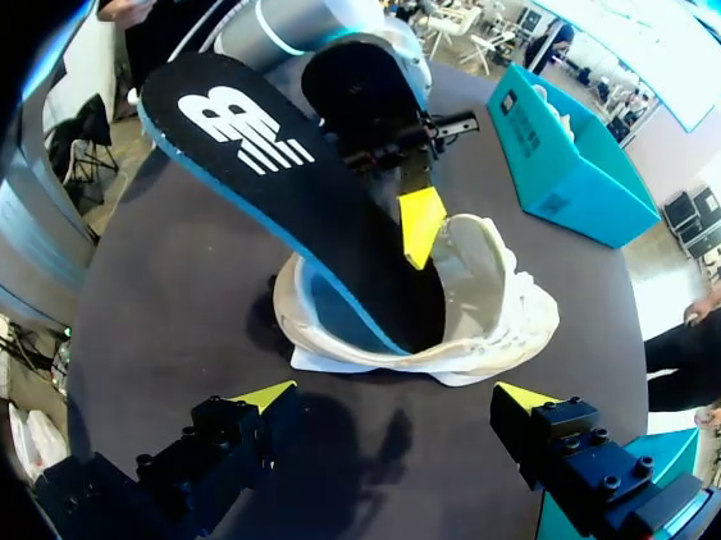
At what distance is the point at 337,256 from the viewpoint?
101 millimetres

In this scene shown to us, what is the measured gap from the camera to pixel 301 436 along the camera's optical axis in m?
0.21

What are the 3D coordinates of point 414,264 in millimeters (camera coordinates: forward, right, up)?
(137, 28, 3)

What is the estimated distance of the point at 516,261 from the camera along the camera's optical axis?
0.32 meters

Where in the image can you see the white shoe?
(488, 310)

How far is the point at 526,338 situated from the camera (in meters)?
0.20

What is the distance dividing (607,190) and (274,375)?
50.6 cm

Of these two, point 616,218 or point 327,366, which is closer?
point 327,366

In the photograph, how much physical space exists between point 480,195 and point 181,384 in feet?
1.49

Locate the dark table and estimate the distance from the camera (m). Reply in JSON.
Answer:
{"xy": [354, 499], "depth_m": 0.184}

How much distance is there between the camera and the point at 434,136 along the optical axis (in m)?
0.17

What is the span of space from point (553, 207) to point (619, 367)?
0.30 metres

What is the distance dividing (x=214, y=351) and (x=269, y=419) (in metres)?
0.19

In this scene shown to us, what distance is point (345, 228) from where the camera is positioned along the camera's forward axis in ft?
0.36

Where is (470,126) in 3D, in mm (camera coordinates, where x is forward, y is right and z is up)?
(154, 71, 100)

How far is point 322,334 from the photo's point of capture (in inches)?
6.45

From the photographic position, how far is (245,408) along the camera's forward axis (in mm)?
69

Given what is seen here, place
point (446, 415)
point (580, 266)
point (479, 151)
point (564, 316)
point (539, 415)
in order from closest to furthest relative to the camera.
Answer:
point (539, 415), point (446, 415), point (564, 316), point (580, 266), point (479, 151)

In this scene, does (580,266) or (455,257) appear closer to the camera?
(455,257)
